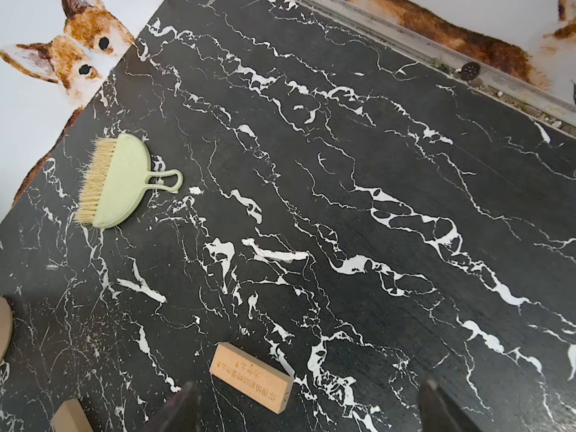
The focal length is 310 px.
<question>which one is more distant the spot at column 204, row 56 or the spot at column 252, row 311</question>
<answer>the spot at column 204, row 56</answer>
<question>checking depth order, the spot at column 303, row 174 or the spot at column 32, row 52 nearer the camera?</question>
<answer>the spot at column 303, row 174</answer>
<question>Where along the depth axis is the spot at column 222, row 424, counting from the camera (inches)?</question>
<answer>~10.9 inches</answer>
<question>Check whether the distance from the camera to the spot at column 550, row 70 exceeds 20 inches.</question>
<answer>no</answer>
